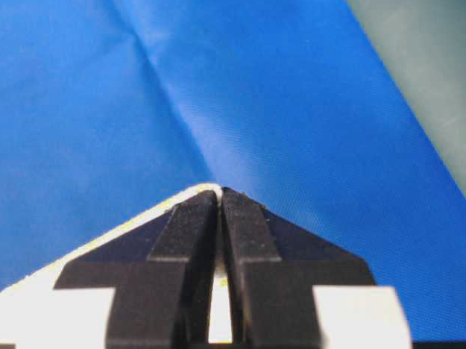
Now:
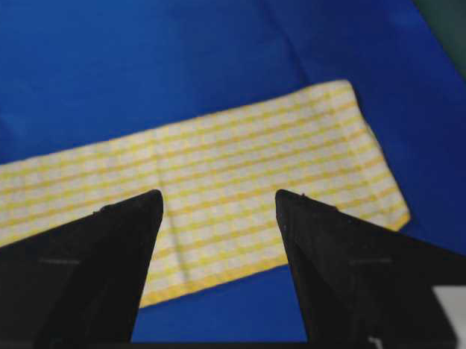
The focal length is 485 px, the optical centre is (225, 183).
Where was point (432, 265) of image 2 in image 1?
on the gripper
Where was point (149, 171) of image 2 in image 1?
out of view
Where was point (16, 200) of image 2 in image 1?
out of view
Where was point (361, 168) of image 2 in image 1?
hidden
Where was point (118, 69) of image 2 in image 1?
out of view
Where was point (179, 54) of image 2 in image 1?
out of view
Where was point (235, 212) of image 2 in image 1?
out of view
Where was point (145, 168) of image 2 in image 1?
out of view
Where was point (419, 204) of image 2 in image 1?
hidden
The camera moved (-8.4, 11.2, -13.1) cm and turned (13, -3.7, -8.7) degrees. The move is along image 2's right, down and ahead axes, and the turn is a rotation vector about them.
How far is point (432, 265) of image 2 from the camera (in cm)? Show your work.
Match in image 1: it moves with the camera, so can't triangulate
Depth ≈ 8.6 cm
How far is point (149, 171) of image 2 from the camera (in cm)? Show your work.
Match in image 1: out of view, so can't triangulate
Depth ≈ 35.4 cm
